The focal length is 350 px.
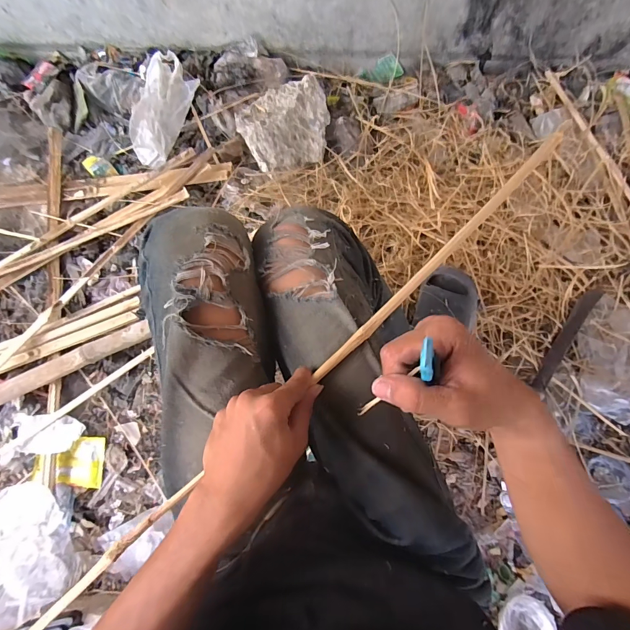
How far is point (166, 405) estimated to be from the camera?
0.353 metres

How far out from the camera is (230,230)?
0.360 m

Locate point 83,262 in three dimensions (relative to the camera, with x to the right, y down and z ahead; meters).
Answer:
(-0.547, -0.124, 0.827)

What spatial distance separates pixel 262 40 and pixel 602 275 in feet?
3.211

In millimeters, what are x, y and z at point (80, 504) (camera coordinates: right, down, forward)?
(-482, 390, 718)

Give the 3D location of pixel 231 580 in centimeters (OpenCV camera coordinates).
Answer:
(-8.6, 27.4, 36.1)

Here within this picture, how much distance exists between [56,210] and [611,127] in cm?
138.7

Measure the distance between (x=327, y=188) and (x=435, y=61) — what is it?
456 millimetres

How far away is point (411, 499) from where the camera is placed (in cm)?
35.7

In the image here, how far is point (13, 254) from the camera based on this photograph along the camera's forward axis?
0.812m

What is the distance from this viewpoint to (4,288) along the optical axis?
2.632 feet

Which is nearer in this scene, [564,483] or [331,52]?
[564,483]

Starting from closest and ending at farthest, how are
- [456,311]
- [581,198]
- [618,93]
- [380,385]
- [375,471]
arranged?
[380,385] < [375,471] < [456,311] < [581,198] < [618,93]

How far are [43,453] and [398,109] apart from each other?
45.45 inches

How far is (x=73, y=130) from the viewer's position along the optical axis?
0.930 metres

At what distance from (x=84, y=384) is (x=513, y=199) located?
1.085m

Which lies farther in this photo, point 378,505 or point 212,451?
point 378,505

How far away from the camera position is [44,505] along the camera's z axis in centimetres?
69.9

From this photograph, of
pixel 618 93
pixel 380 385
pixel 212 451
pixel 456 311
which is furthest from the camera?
pixel 618 93

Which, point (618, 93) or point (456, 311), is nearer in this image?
point (456, 311)

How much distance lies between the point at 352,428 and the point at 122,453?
0.614 metres

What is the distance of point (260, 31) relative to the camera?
0.849 m

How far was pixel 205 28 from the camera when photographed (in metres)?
0.853
